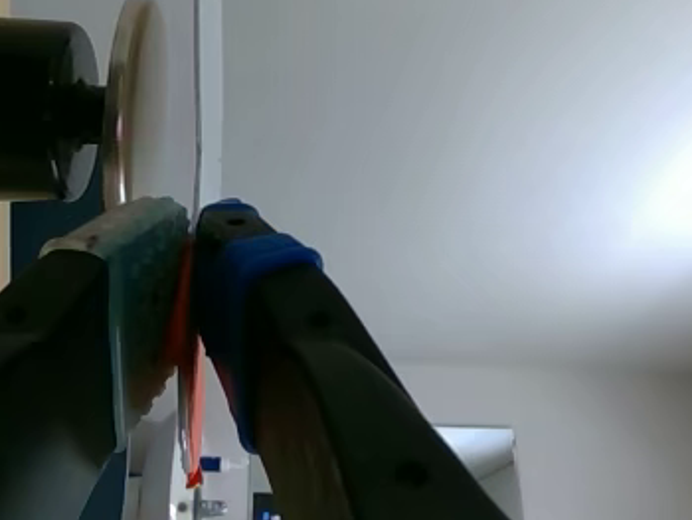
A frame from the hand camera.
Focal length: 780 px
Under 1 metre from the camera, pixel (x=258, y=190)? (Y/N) N.
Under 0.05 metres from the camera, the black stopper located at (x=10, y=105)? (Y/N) N.
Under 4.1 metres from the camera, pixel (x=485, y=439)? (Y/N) Y.
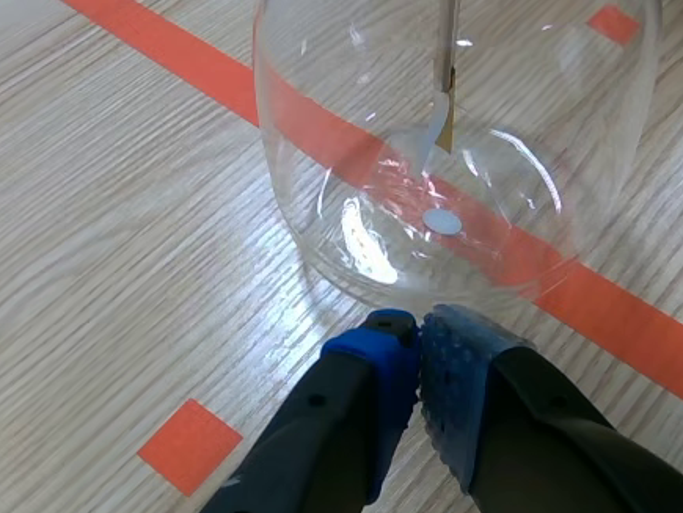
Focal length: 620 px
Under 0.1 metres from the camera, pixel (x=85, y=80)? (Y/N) N.
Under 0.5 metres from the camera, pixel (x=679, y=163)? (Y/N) Y.
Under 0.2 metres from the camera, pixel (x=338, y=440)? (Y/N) Y.
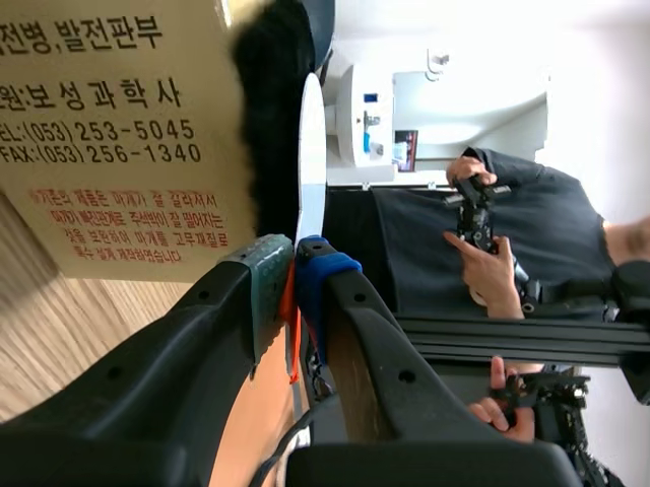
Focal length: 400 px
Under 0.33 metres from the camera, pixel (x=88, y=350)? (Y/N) Y.
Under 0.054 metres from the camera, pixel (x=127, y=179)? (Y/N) N.
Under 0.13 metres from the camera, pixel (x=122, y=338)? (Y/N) N.
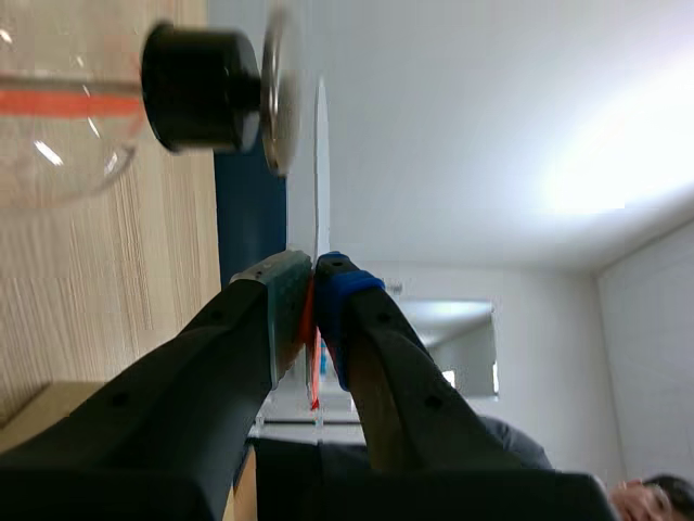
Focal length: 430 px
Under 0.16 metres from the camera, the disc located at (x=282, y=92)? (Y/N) Y.
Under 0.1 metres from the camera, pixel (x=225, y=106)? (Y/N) N.
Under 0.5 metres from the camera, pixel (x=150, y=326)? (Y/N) Y.
